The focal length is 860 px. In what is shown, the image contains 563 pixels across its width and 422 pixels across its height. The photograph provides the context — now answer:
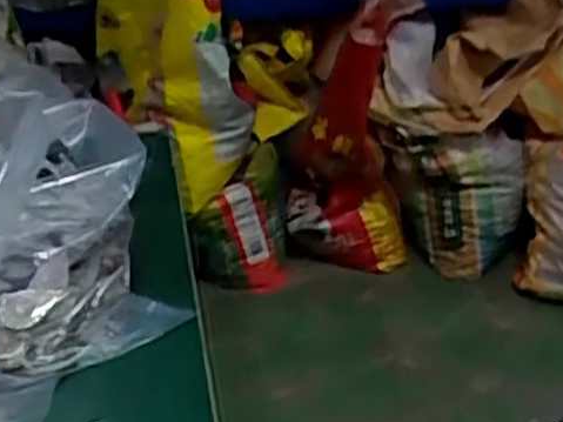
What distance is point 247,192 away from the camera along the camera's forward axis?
184.4 centimetres

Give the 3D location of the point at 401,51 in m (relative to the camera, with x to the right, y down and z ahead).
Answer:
(0.247, -0.332, 1.799)

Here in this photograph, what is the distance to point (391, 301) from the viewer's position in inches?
72.70

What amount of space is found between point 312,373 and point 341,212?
1.387 ft

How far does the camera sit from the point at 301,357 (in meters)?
1.669

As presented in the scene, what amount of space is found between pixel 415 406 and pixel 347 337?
220mm

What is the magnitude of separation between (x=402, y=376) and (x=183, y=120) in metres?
0.671

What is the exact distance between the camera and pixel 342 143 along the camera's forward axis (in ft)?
5.744

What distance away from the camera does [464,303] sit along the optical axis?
5.990ft

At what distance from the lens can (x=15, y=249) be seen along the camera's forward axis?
1.893ft

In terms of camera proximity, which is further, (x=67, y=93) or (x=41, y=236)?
(x=67, y=93)

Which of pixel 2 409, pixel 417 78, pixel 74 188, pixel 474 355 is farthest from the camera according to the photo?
pixel 417 78

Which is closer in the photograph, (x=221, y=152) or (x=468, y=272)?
(x=221, y=152)

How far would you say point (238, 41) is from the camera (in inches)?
70.01

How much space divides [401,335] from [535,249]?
1.099 ft

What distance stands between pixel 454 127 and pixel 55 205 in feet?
4.296

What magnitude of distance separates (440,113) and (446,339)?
0.469m

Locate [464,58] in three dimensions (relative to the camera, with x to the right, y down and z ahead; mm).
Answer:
(368, -309, 1762)

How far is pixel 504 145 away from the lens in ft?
6.041

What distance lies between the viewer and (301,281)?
190.3 centimetres

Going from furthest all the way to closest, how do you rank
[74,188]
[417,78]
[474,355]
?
[417,78] > [474,355] > [74,188]

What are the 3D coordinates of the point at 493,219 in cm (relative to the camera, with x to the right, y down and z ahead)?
(44.9, 1.7, 187.4)

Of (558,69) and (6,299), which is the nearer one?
(6,299)
